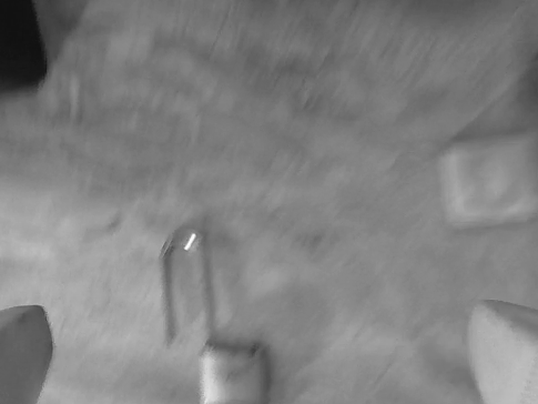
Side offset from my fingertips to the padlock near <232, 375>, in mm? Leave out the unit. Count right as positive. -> -11
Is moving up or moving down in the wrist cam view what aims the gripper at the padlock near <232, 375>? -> down
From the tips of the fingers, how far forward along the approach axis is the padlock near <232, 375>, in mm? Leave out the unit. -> 67
